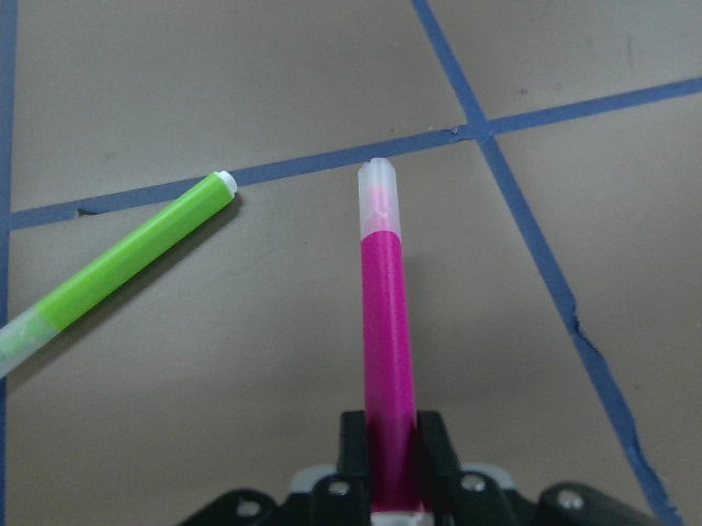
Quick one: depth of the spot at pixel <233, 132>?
264 mm
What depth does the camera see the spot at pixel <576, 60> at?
293 mm
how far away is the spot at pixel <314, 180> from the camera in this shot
252 mm
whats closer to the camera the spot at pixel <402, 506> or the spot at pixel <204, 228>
the spot at pixel <402, 506>
